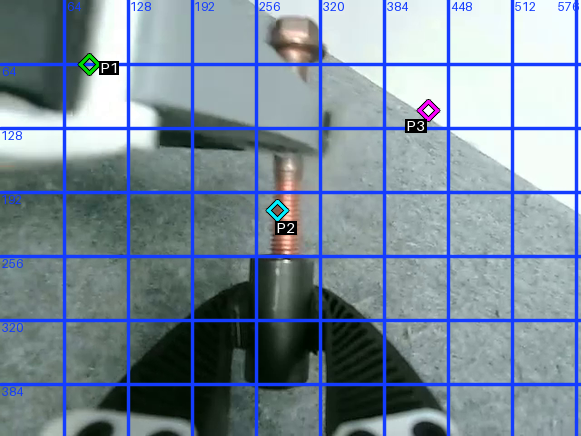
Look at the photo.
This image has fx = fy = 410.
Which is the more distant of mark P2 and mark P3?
Mark P3
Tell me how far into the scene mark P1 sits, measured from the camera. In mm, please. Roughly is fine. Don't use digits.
Sixty millimetres
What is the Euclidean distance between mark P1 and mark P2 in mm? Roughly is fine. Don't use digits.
Sixty-eight millimetres
